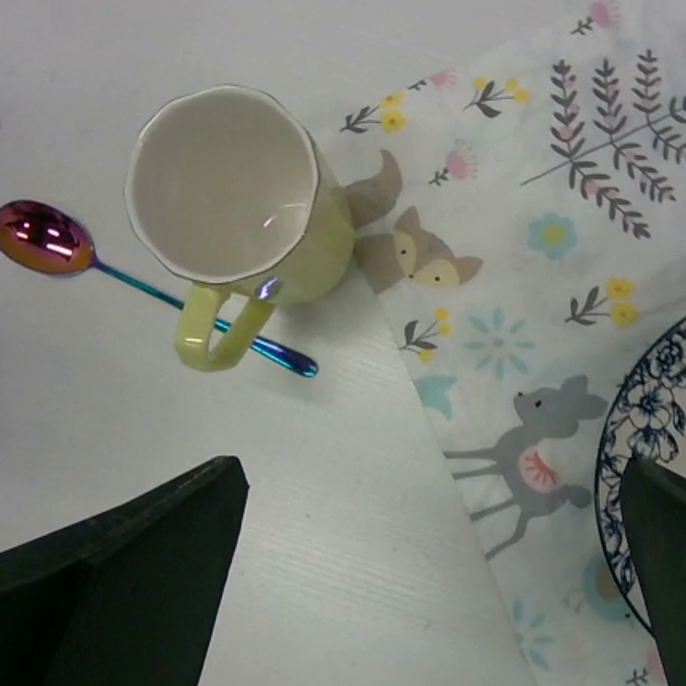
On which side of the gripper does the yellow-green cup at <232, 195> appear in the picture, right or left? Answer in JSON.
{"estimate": "left"}
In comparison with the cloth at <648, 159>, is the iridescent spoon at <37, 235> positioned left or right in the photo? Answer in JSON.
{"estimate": "left"}
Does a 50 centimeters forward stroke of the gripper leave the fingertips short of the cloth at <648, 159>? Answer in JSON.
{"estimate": false}
